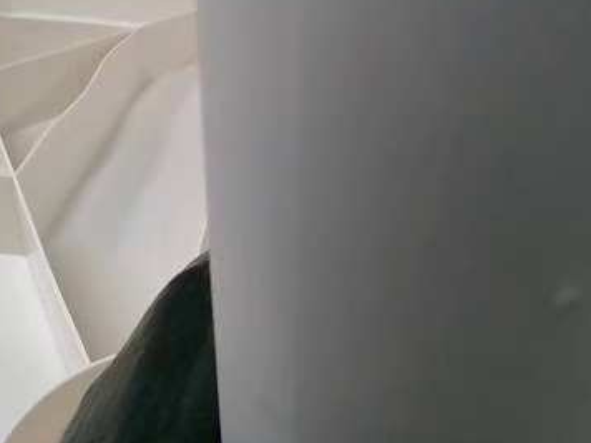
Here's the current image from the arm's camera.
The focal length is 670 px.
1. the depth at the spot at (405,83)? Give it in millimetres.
~46 millimetres.
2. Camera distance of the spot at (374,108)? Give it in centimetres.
~4.8 centimetres.
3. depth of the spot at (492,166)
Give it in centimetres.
~4.7 centimetres.
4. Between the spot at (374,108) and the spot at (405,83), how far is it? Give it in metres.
~0.003 metres.
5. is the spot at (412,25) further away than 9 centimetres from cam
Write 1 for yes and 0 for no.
0
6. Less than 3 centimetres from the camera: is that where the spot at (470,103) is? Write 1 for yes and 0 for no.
0
